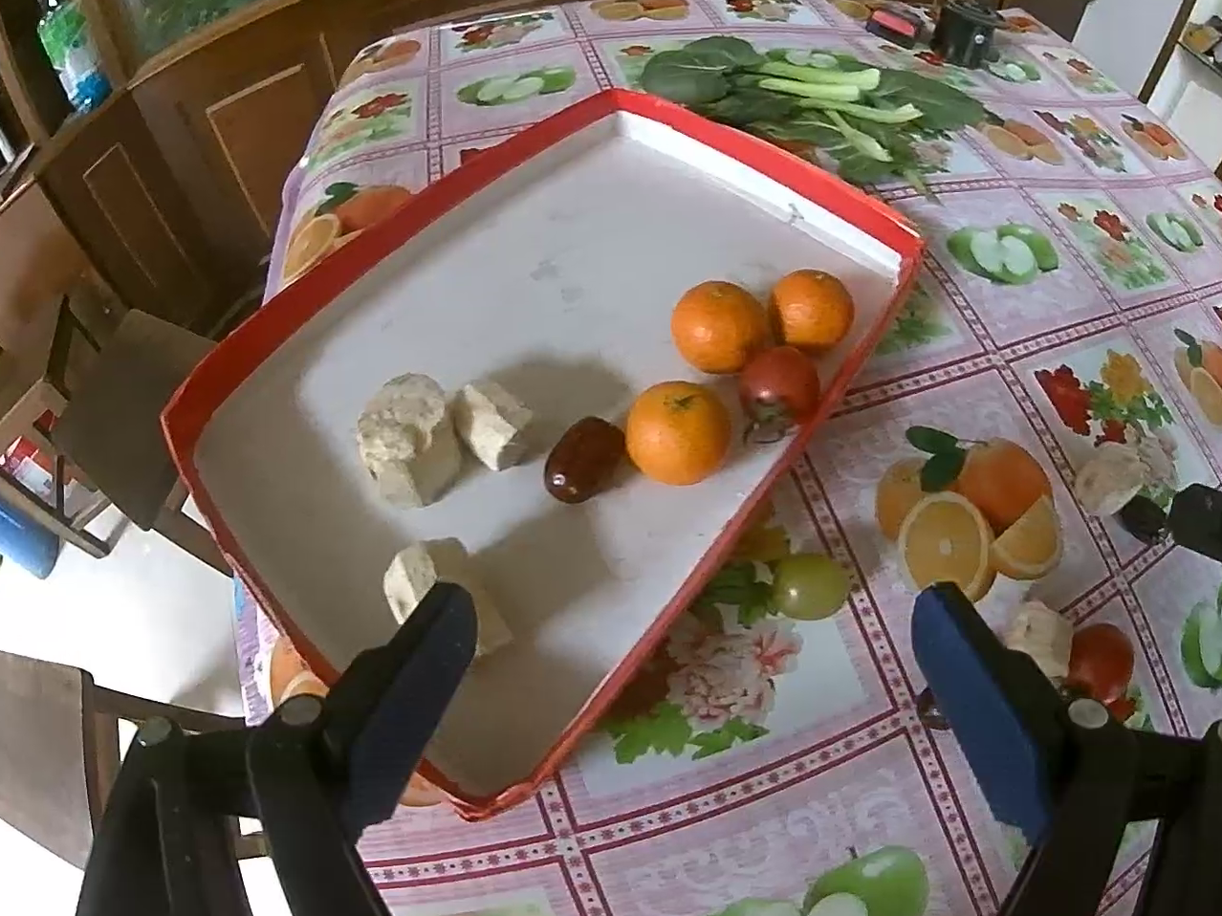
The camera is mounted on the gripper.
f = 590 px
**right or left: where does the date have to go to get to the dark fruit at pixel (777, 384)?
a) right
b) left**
a

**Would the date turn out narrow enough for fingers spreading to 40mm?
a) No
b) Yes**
b

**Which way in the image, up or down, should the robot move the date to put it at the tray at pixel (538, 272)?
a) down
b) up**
b

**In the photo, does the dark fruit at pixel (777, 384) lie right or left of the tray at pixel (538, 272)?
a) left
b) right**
b

